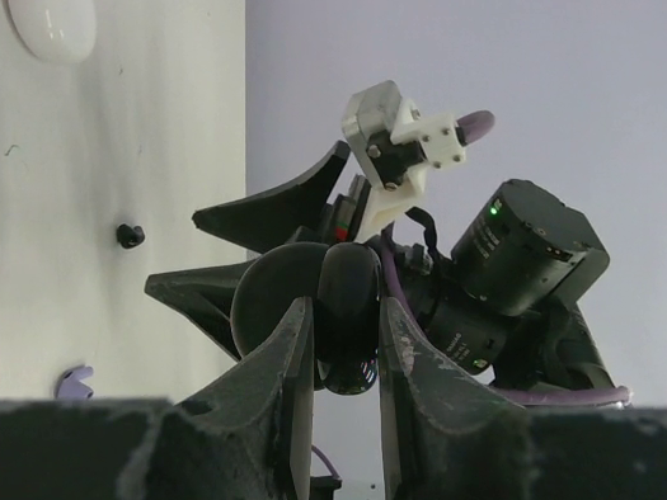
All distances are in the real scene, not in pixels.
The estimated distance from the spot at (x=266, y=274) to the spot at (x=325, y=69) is 65 cm.
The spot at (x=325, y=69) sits 75 cm from the camera.
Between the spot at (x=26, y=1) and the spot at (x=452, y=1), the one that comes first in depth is the spot at (x=26, y=1).
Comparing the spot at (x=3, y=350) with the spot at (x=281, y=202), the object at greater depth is the spot at (x=281, y=202).
